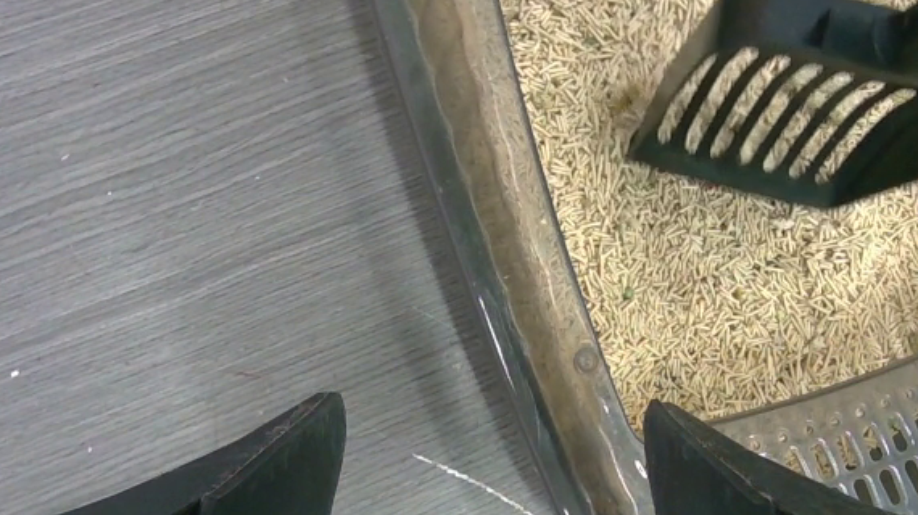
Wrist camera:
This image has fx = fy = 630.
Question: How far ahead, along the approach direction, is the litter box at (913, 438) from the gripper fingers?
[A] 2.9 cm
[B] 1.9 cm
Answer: A

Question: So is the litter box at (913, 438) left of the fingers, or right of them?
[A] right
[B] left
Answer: A

